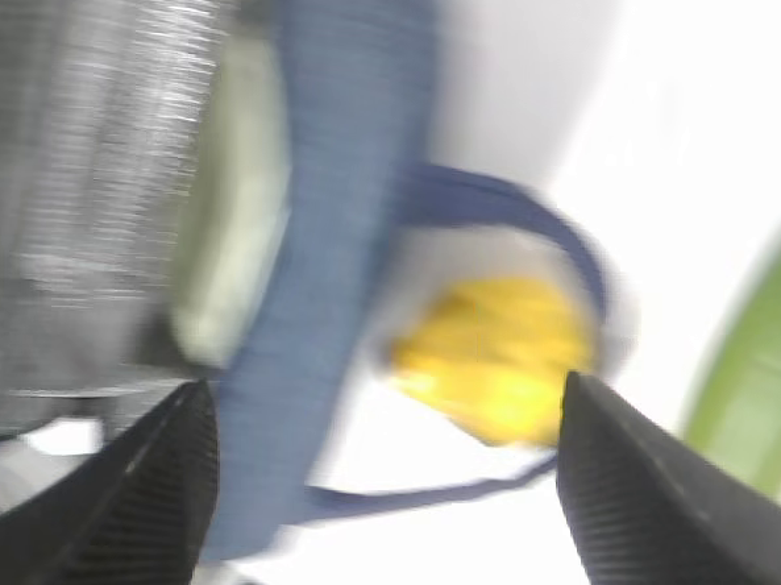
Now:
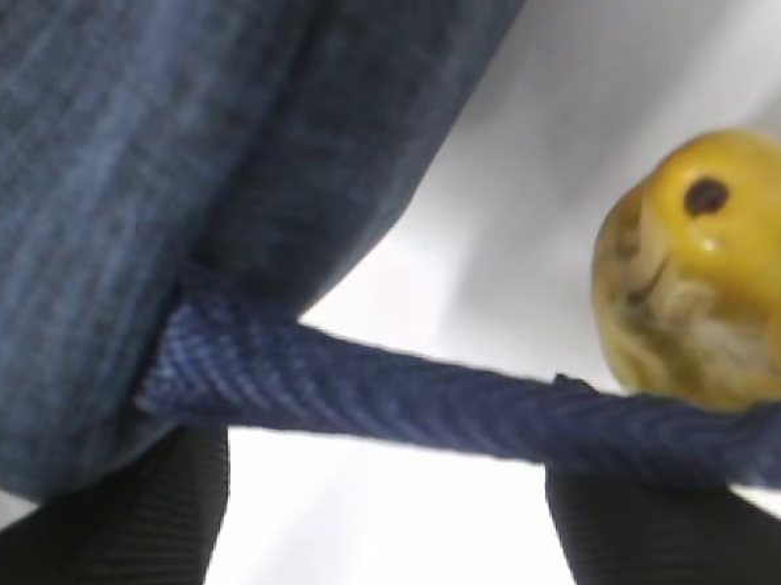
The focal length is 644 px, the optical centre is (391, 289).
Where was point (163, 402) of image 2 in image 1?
moved
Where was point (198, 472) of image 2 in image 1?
on the gripper
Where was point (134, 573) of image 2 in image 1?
on the gripper
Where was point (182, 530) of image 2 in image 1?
on the gripper
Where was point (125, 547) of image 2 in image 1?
on the gripper
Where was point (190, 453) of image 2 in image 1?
on the gripper
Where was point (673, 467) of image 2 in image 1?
on the gripper
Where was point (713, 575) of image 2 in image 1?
on the gripper
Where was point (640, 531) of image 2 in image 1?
on the gripper
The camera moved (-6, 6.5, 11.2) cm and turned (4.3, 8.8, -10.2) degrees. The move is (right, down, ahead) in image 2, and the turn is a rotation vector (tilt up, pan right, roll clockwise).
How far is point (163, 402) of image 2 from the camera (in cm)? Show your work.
Match in image 1: it moved, so can't triangulate
Depth by eye ~ 8.1 cm
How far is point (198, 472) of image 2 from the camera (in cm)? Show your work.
Match in image 1: it moves with the camera, so can't triangulate
Depth by eye ~ 10.1 cm
